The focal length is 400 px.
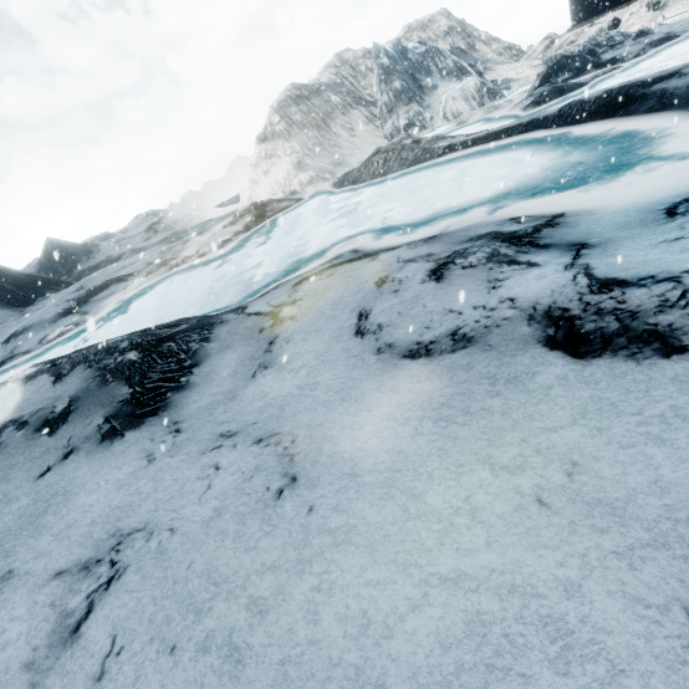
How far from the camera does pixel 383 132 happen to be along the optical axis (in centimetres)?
2370

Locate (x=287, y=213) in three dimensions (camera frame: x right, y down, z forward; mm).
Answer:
(-2469, -5715, 17322)

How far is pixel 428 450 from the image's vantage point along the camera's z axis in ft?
9.43

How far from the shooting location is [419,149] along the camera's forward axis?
14.0m

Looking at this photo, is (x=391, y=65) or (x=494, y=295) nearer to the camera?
(x=494, y=295)

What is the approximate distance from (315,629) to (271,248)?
12.3 m

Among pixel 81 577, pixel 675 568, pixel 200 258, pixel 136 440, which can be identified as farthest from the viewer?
pixel 200 258

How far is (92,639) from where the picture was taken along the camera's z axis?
252 cm

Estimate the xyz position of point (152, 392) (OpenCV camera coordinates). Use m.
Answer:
(-2.65, 0.66, 5.46)

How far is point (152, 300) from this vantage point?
46.5 feet

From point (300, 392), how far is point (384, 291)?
1.84 meters

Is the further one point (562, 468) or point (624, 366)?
point (624, 366)

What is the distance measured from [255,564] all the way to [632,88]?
11.8 meters

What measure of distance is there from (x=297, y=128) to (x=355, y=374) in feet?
75.7

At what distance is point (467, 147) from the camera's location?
12.5 m

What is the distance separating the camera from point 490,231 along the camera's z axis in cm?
576

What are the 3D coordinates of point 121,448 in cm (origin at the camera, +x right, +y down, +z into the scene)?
(-259, 120, 458)

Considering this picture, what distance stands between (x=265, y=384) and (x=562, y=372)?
10.2ft

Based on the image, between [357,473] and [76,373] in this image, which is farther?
[76,373]

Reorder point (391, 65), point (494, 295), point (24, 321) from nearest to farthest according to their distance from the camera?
point (494, 295) → point (24, 321) → point (391, 65)

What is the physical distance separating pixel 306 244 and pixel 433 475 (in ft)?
33.4

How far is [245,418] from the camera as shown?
4.19 meters

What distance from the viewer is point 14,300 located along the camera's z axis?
79.4ft
